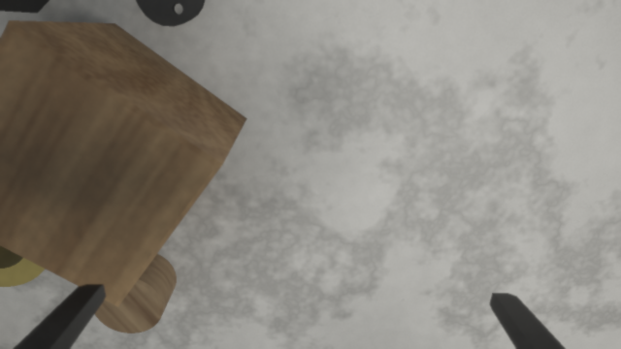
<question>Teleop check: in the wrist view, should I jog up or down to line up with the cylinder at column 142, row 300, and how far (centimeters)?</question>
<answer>Down by 5.6 cm</answer>
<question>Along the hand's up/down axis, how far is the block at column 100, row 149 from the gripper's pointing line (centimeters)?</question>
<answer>Up by 2.7 cm</answer>
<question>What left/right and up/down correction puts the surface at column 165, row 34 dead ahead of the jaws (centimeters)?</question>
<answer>Left by 5.5 cm; up by 5.5 cm</answer>
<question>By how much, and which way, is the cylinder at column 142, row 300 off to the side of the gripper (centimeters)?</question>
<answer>Left by 7.2 cm</answer>
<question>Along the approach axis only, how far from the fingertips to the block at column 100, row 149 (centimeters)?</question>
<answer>Around 2.8 cm</answer>
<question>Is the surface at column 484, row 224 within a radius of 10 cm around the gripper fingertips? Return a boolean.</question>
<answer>False</answer>
